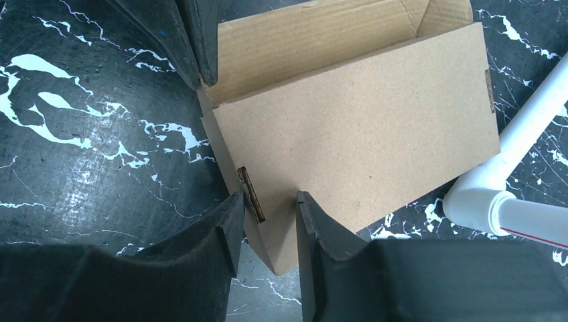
1. Sweeping left in the camera image, does the gripper travel away from or toward the white cylinder located at column 533, row 221?
away from
2. Say someone nudges the white cylinder located at column 533, row 221 straight toward the middle of the picture. Would it slide right or left?
left
